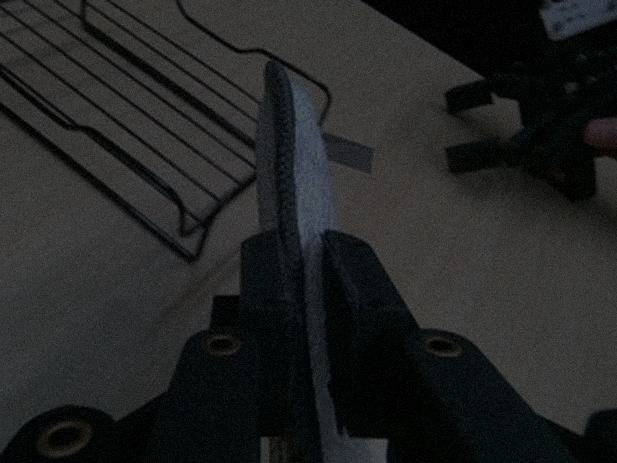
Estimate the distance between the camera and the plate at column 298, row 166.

132 millimetres.

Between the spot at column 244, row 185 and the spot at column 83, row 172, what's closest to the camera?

The spot at column 83, row 172.

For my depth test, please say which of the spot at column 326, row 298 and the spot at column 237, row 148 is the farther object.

The spot at column 237, row 148.

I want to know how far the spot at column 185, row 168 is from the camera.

285 millimetres.

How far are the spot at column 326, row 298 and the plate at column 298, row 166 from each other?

49 millimetres.

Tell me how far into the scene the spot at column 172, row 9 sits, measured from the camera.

403 millimetres.

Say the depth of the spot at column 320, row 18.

505 millimetres.

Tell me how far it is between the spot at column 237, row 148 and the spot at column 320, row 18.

261 millimetres.

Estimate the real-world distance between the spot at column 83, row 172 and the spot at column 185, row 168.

61 millimetres.

